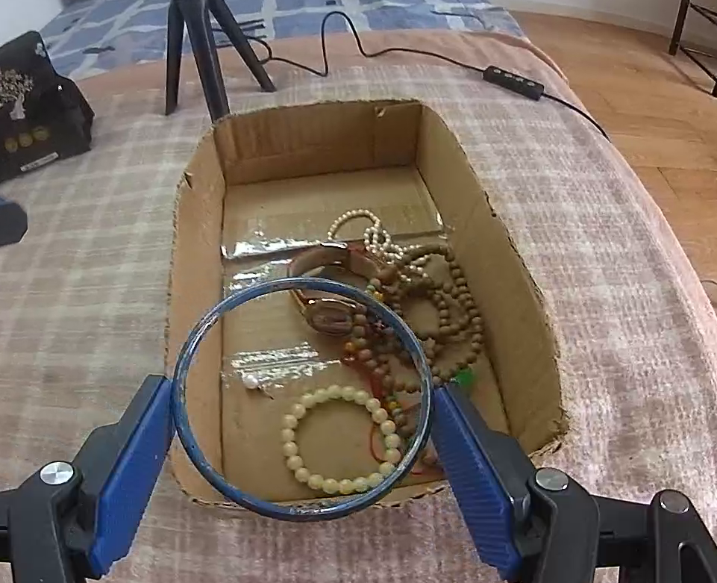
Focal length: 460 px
proximity winner the surface at (273, 326) vs the surface at (630, 239):
the surface at (273, 326)
closer to viewer the cardboard box at pixel (192, 231) vs the surface at (185, 46):
the cardboard box at pixel (192, 231)
the watch at pixel (326, 309) distance from viewpoint:
25.6 centimetres
foreground pick, the surface at (655, 26) vs the surface at (404, 578):
the surface at (404, 578)
